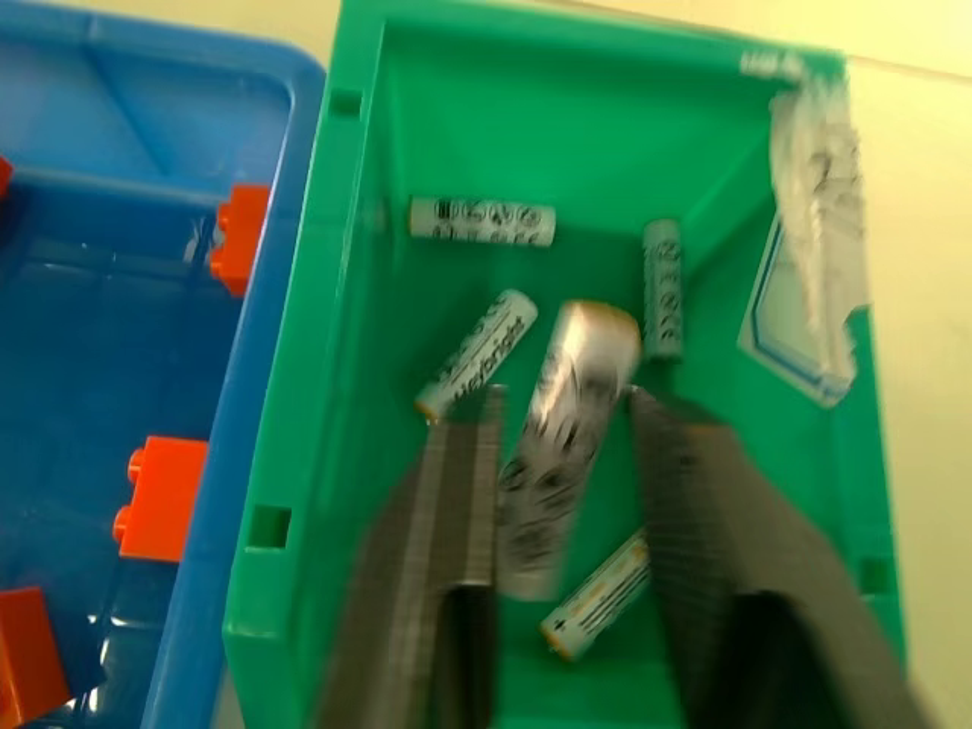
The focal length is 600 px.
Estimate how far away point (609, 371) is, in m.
0.10
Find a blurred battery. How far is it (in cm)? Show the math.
Pixel: (565, 454)
Edges: (519, 437), (594, 463)
Span in pixels = √((594 − 519)² + (463 − 437)²) = 79 px
True span ≈ 1.4 cm
Distance from the camera = focal length × true span ÷ span in pixels = 600 × 1.4 ÷ 79 = 10.6 cm
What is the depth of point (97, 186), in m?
0.20
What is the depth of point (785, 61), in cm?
14.1
